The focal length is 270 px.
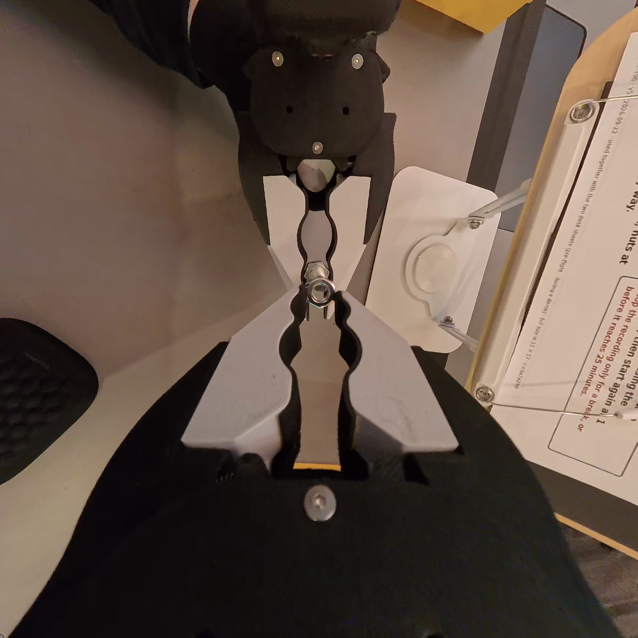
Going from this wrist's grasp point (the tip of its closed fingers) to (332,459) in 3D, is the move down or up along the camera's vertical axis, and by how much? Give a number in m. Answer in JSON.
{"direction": "down", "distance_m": 0.221}

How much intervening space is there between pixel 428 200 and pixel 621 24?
0.593 ft

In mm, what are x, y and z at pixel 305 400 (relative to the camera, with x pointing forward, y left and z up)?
(363, 18, -111)

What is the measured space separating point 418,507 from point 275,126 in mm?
175

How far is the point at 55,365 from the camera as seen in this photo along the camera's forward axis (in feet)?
0.881

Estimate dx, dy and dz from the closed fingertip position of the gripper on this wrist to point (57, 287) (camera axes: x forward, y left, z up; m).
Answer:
(0.117, 0.264, 0.017)

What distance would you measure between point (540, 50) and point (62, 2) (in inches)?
19.97

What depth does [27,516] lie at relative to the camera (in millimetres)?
310

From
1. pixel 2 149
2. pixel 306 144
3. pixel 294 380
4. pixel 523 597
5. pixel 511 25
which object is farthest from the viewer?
pixel 511 25

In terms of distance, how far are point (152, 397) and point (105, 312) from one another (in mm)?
108

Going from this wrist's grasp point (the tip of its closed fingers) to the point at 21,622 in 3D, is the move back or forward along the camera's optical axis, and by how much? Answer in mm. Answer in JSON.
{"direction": "back", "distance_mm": 113}

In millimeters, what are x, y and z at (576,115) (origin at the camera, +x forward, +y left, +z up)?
(168, -161, 128)

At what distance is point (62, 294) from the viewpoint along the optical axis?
27.2 centimetres

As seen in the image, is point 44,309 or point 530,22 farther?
point 530,22

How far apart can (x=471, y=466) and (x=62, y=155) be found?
379mm

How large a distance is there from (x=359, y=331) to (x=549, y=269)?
17.1cm

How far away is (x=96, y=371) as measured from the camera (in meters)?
0.295

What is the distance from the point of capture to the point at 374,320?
10.8 cm

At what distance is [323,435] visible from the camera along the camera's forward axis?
38.1cm

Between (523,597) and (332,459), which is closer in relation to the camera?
(523,597)

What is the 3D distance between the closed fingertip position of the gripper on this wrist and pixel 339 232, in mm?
49

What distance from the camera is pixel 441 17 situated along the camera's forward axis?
298 millimetres

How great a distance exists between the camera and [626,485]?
0.175 m

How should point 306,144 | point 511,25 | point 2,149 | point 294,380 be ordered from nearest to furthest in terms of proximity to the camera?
1. point 294,380
2. point 306,144
3. point 2,149
4. point 511,25

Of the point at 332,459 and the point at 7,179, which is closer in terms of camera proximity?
the point at 7,179

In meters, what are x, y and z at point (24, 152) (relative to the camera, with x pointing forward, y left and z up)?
(0.242, 0.266, 0.151)

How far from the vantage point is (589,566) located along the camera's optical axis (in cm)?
198.2
